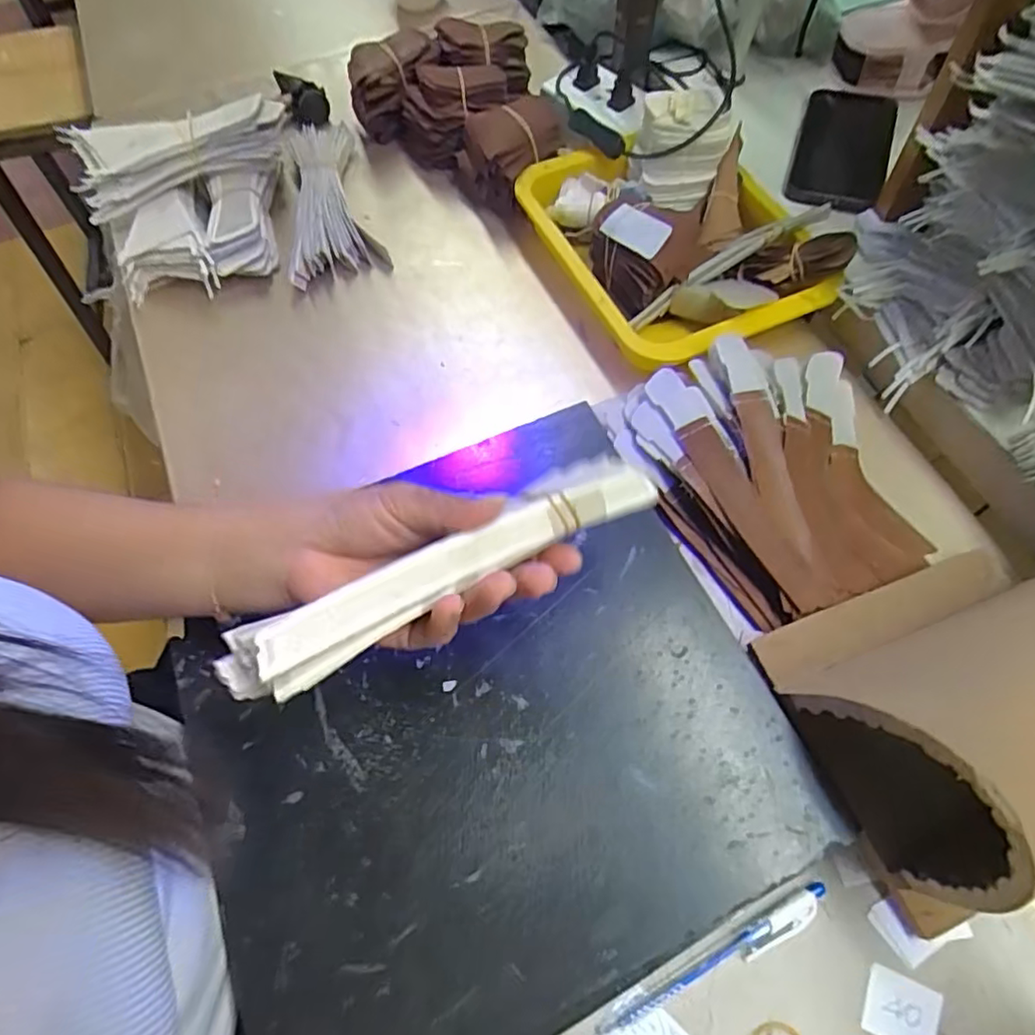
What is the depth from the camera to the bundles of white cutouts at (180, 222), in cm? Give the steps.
Edges: (61, 137), (284, 137)
Actual size across the view ≈ 20.8 cm
Size in pixels = 284 − 61 = 223 px
Focal length ≈ 620 px
Distance from the camera = focal length × actual size / size in pixels = 620 × 20.8 / 223 = 57.8 cm
